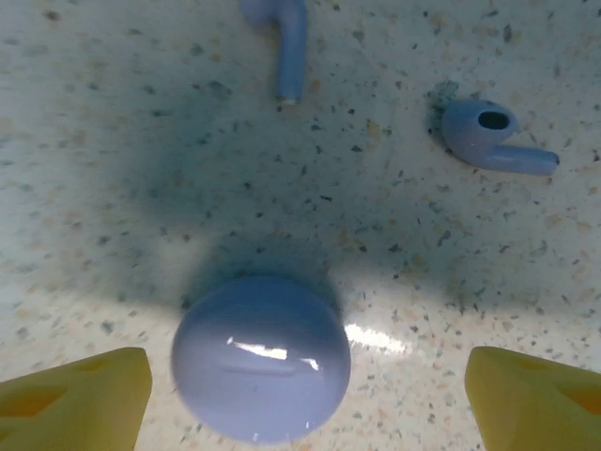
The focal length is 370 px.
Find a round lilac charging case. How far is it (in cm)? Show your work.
Position in the image: (261, 357)
Opposite edges: (181, 320), (341, 399)
Apparent size = √((341 - 181)² + (399 - 320)²) = 178 px
Real size ≈ 4.8 cm
Distance from the camera = focal length · real size / apparent size = 370 · 4.8 / 178 = 10.0 cm
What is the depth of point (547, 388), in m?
0.068
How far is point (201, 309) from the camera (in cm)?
9.5
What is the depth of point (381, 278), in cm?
10.6
